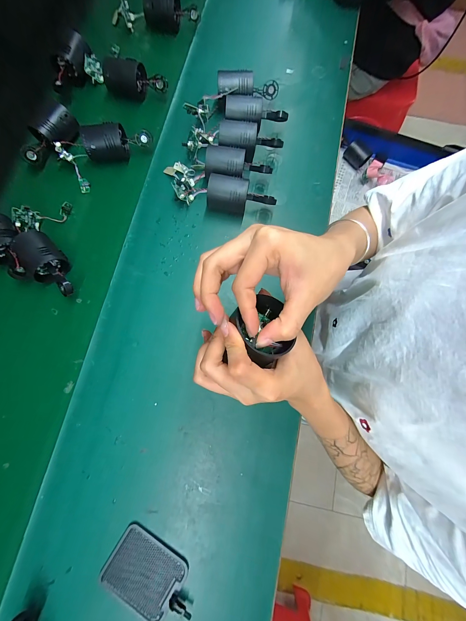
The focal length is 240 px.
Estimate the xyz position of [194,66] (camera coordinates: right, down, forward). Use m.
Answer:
(-0.083, -0.520, 0.480)

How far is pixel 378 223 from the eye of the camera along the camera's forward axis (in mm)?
318

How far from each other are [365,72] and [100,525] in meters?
1.329

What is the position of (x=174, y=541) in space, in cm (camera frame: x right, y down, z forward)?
(-8.1, 31.1, 34.7)

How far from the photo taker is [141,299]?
1.306ft

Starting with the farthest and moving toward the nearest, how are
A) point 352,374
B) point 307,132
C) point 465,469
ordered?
point 307,132
point 352,374
point 465,469

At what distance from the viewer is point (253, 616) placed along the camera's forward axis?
0.338 m

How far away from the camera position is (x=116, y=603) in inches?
13.18

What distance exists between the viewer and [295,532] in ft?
3.400

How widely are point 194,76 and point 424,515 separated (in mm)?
777

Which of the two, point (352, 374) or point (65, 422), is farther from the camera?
point (65, 422)

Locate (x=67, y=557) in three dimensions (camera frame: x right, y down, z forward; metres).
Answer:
(-0.225, 0.331, 0.343)

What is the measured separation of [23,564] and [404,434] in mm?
497

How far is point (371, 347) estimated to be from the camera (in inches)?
10.72

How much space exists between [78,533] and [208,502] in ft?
0.602

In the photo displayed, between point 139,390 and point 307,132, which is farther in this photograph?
point 307,132

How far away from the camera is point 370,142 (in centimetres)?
72.9

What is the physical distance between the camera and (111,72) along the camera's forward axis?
43.0 centimetres

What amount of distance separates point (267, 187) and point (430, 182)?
25.6 centimetres

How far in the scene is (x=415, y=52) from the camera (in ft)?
2.352

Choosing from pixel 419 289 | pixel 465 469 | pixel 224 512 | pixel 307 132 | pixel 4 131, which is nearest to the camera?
pixel 465 469

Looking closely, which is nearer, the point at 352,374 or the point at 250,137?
the point at 352,374

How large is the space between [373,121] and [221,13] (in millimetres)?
630
